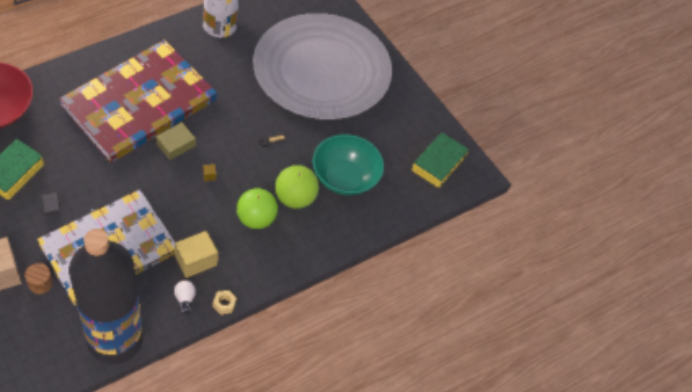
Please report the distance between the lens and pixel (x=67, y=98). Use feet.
That's 4.9 feet.
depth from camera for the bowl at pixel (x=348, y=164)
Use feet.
5.0 feet or so.
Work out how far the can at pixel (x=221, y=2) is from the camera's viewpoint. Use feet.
About 5.2 feet from the camera.
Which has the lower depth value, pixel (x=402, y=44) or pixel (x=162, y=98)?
Pixel (x=162, y=98) is in front.
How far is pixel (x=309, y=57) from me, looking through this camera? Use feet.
Estimated at 5.4 feet.
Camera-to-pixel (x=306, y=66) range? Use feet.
The depth is 5.4 feet.
